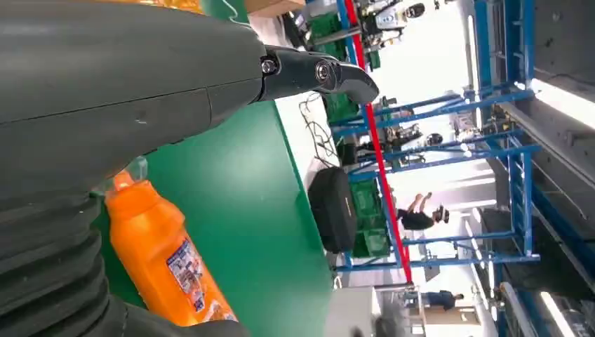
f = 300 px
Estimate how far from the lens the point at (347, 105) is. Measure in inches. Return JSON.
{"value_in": 102.3}
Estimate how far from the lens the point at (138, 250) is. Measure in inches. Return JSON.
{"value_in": 12.7}
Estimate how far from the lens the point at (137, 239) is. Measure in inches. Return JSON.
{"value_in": 12.7}
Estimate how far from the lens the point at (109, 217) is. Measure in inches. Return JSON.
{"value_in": 14.0}
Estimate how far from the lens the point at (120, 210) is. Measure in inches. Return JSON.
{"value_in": 12.7}
